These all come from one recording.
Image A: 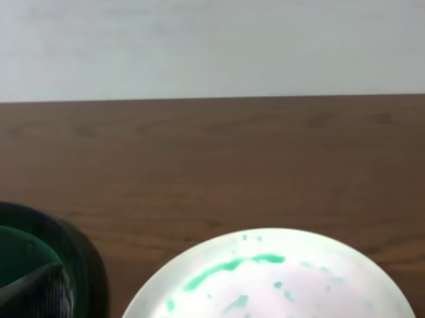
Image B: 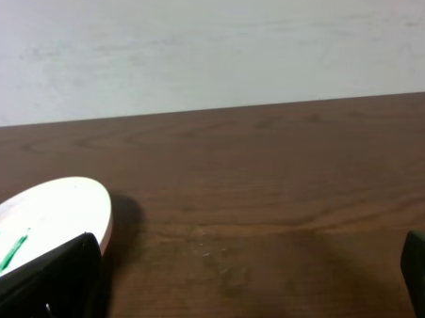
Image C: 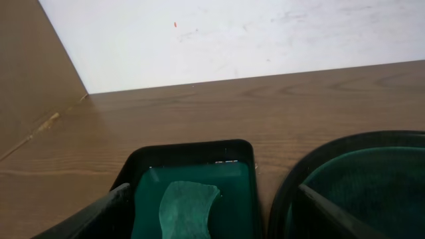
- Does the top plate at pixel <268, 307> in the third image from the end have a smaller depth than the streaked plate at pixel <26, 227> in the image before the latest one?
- Yes
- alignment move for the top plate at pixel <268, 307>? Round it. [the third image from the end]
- Right: 0 in / down: 6 in
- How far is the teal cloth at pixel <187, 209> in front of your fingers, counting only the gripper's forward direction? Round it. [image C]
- Approximately 4 in
